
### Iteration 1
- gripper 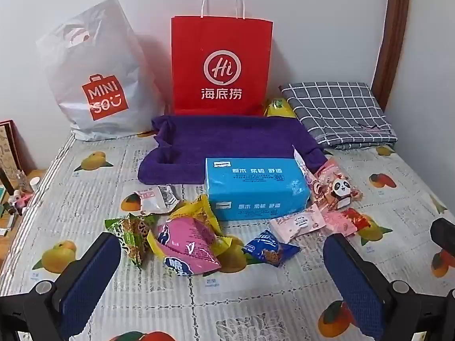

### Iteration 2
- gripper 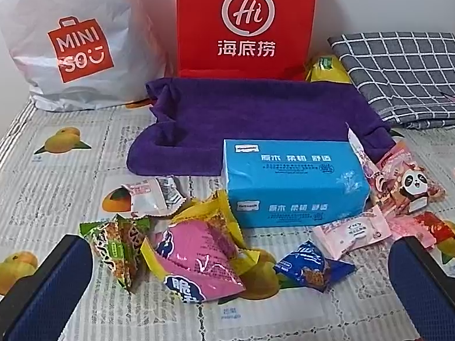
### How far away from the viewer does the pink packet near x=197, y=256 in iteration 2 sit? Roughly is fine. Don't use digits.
Twenty-seven centimetres.

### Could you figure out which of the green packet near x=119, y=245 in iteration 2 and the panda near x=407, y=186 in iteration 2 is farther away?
The panda.

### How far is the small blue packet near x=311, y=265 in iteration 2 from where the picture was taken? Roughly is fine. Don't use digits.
Thirty-two centimetres.

